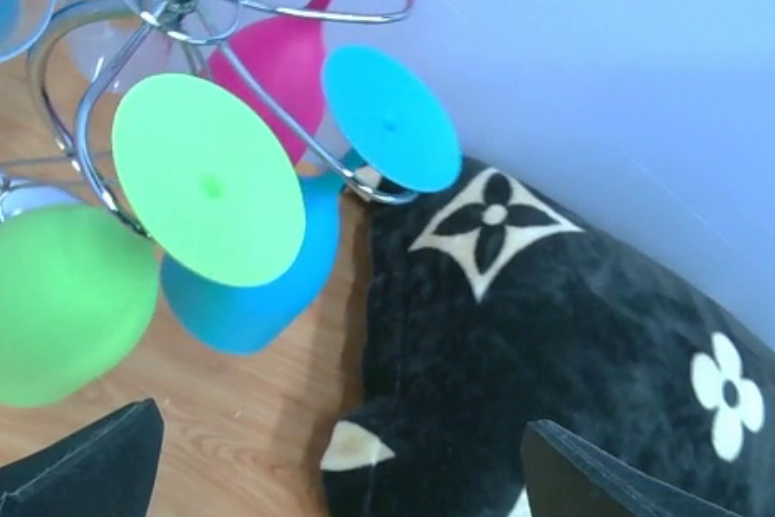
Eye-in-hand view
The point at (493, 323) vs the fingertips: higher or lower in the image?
higher
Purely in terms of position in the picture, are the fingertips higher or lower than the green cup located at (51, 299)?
lower
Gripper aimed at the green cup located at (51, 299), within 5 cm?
no
